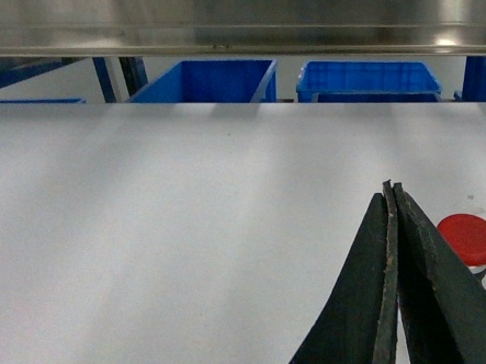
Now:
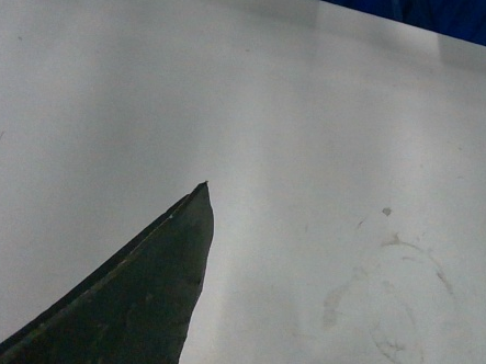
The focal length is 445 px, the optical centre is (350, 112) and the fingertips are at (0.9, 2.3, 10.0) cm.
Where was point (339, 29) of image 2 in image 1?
[407, 113]
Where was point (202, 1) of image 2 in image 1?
[319, 117]
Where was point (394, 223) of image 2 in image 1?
[477, 202]
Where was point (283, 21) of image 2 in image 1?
[371, 117]
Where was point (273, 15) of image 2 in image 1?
[364, 115]
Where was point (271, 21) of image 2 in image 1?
[364, 118]
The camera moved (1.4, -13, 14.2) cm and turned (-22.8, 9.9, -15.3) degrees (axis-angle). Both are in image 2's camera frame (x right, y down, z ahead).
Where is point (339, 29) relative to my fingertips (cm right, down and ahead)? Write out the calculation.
Same point in image 1: (407, 113)
Lens distortion: small
Without the rotation = (407, 113) rotated by (22.8, -9.9, 15.3) degrees = (354, -65)
Shift in y = -65 - 29 = -94 px
Pixels from centre = -65 - 112 = -177 px
Depth = (focal length * move down - pixels from centre * move ahead) / shift = (445 * (-13) - (-177) * 14.2) / (-94) = (-5785 - (-2513.4)) / (-94) = -3271.6 / (-94) = 34.8 cm
Right of the camera = (x - centre x) * depth / focal length = (339 - 350) * 34.8 / 445 = -0.9 cm
Down from the camera = (y - centre y) * depth / focal length = (29 - 112) * 34.8 / 445 = -6.5 cm
From the fingertips = (right, down, depth) - fingertips = (-0.9, -6.5, 34.8) - (0.9, 2.3, 10.0) = (-1.8, -8.8, 24.8) cm
Between the fingers? no
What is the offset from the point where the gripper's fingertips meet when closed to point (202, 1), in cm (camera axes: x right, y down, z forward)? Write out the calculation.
Same point in image 1: (319, 117)
Lens distortion: small
Without the rotation = (319, 117) rotated by (22.8, -9.9, 15.3) degrees = (259, -91)
Shift in y = -91 - 1 = -92 px
Pixels from centre = -91 - 112 = -203 px
Depth = (focal length * move down - pixels from centre * move ahead) / shift = (445 * (-13) - (-203) * 14.2) / (-92) = (-5785 - (-2882.6)) / (-92) = -2902.4 / (-92) = 31.5 cm
Right of the camera = (x - centre x) * depth / focal length = (202 - 350) * 31.5 / 445 = -10.5 cm
Down from the camera = (y - centre y) * depth / focal length = (1 - 112) * 31.5 / 445 = -7.9 cm
From the fingertips = (right, down, depth) - fingertips = (-10.5, -7.9, 31.5) - (0.9, 2.3, 10.0) = (-11.4, -10.2, 21.5) cm
Between the fingers? no
